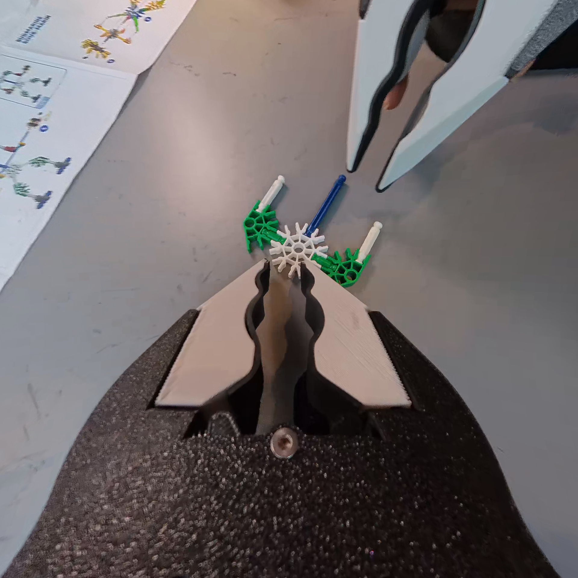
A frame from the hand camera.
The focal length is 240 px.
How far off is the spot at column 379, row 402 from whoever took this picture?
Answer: 6.4 centimetres
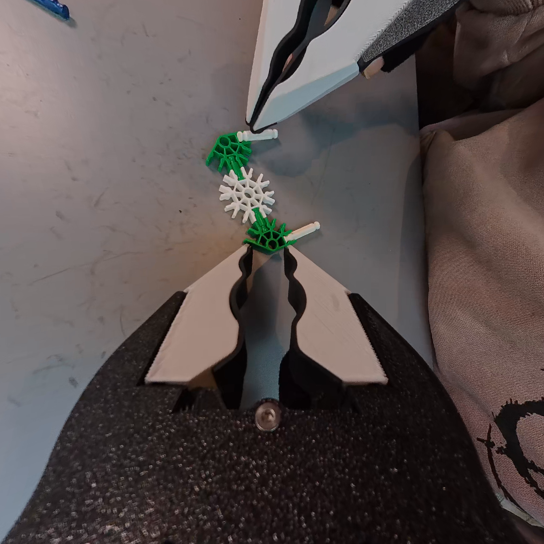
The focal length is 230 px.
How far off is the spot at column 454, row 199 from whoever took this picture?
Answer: 19.1 centimetres
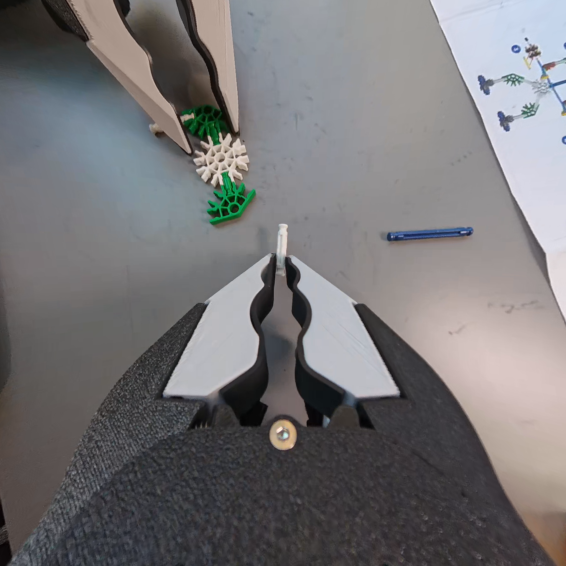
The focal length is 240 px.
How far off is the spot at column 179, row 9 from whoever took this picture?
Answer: 15.1 centimetres
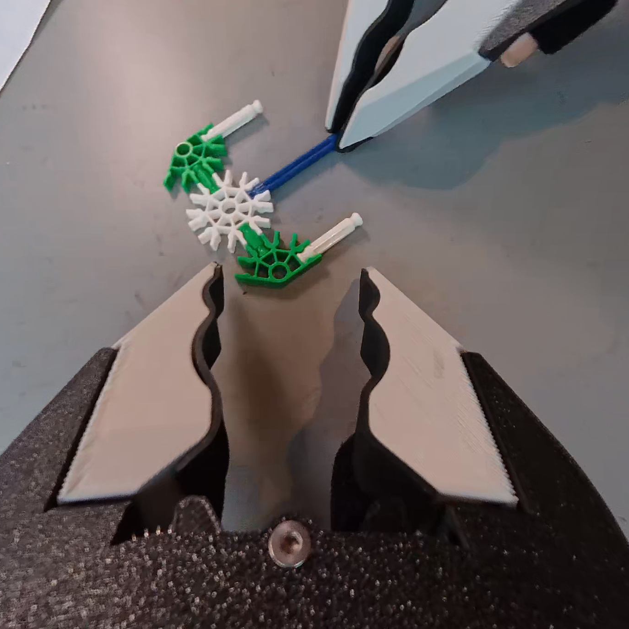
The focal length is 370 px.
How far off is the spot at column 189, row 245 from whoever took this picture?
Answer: 16.3 centimetres
